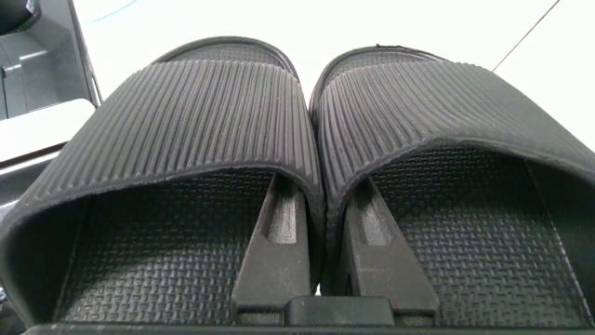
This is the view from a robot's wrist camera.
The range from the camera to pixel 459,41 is 41 cm.
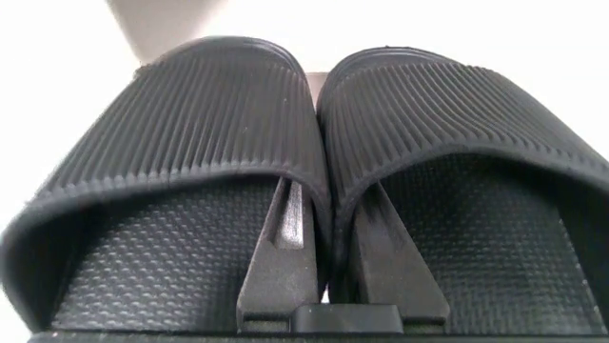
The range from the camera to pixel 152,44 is 33 cm.
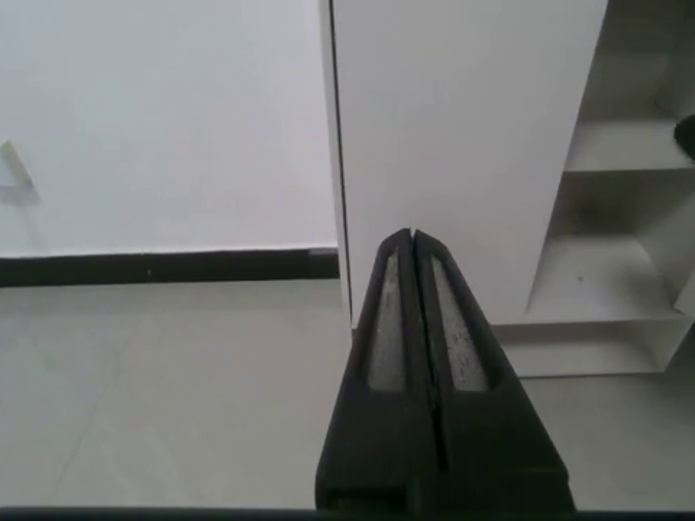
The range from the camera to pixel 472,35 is 37 cm.
